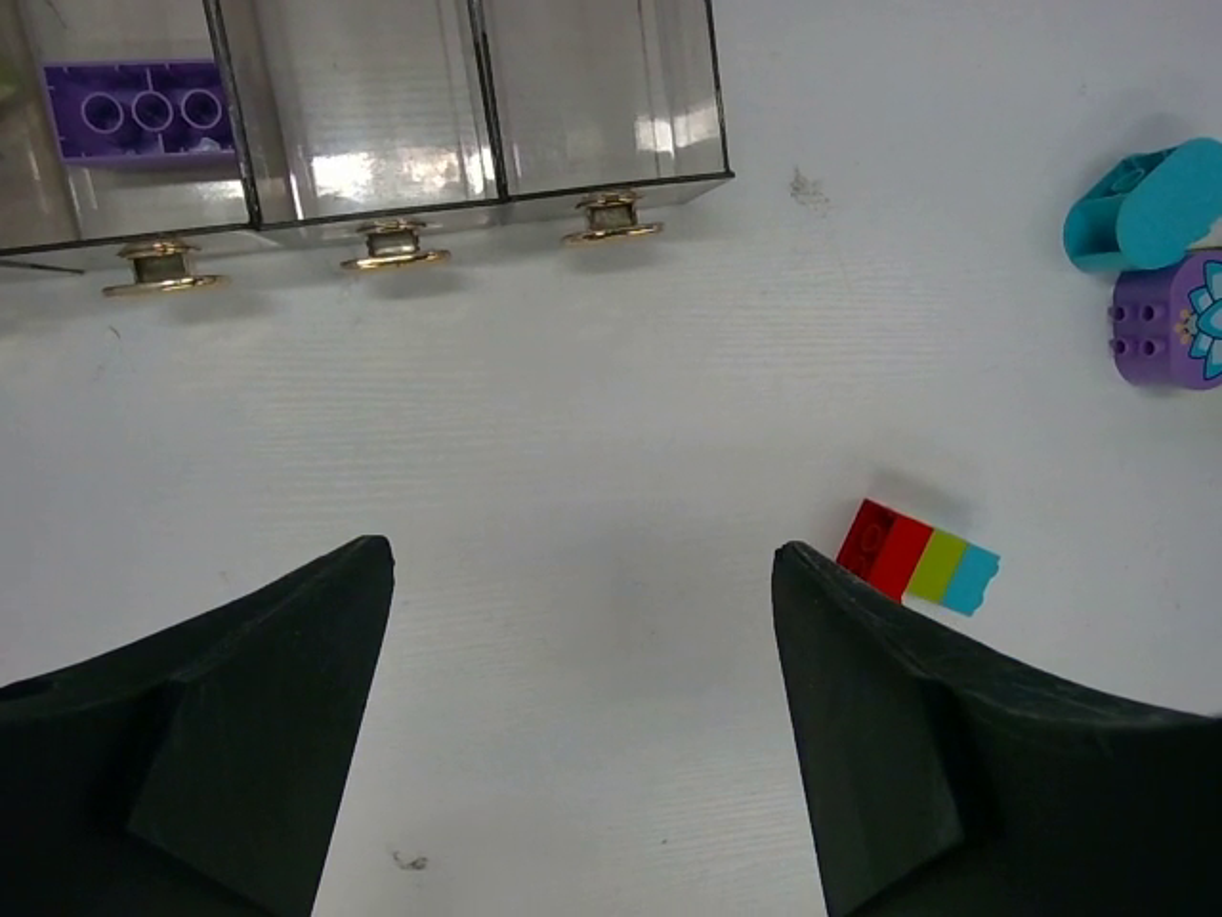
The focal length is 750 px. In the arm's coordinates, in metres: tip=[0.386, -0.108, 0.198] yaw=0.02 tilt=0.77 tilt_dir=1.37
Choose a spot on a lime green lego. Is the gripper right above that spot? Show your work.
Lime green lego: at (944, 553)
Going straight down, the gripper lands at: (507, 453)
Error right in the picture ≈ 0.190 m
Error up in the picture ≈ -0.044 m
Picture right, in the arm's axes = (cos(yaw), sin(yaw)) = (cos(0.02), sin(0.02)) = (1.000, 0.020)
Picture up, in the arm's axes = (-sin(yaw), cos(yaw)) = (-0.020, 1.000)
Move = error right × picture right + error up × picture up = 0.190 × (1.000, 0.020) + (-0.044) × (-0.020, 1.000) = (0.191, -0.040) m
New position = tip + move = (0.386, -0.108) + (0.191, -0.040) = (0.577, -0.148) m
Distance to move = √(0.191² + (-0.040)²) = 0.195 m
Lined up (within 0.02 m)? 0.195 ≥ 0.02, so no
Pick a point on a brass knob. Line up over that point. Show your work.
Brass knob: at (613, 220)
Going straight down, the gripper lands at: (507, 453)
Error right in the picture ≈ 0.037 m
Error up in the picture ≈ 0.091 m
Picture right, in the arm's axes = (cos(yaw), sin(yaw)) = (cos(0.02), sin(0.02)) = (1.000, 0.020)
Picture up, in the arm's axes = (-sin(yaw), cos(yaw)) = (-0.020, 1.000)
Move = error right × picture right + error up × picture up = 0.037 × (1.000, 0.020) + 0.091 × (-0.020, 1.000) = (0.035, 0.092) m
New position = tip + move = (0.386, -0.108) + (0.035, 0.092) = (0.421, -0.016) m
Distance to move = √(0.035² + 0.092²) = 0.098 m
Lined up before moving (within 0.02 m)? 0.098 ≥ 0.02, so no
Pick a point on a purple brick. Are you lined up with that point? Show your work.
Purple brick: at (1165, 310)
Going straight down, the gripper lands at: (507, 453)
Error right in the picture ≈ 0.289 m
Error up in the picture ≈ 0.064 m
Picture right, in the arm's axes = (cos(yaw), sin(yaw)) = (cos(0.02), sin(0.02)) = (1.000, 0.020)
Picture up, in the arm's axes = (-sin(yaw), cos(yaw)) = (-0.020, 1.000)
Move = error right × picture right + error up × picture up = 0.289 × (1.000, 0.020) + 0.064 × (-0.020, 1.000) = (0.288, 0.070) m
New position = tip + move = (0.386, -0.108) + (0.288, 0.070) = (0.674, -0.038) m
Distance to move = √(0.288² + 0.070²) = 0.296 m
Lined up (within 0.02 m)? 0.296 ≥ 0.02, so no
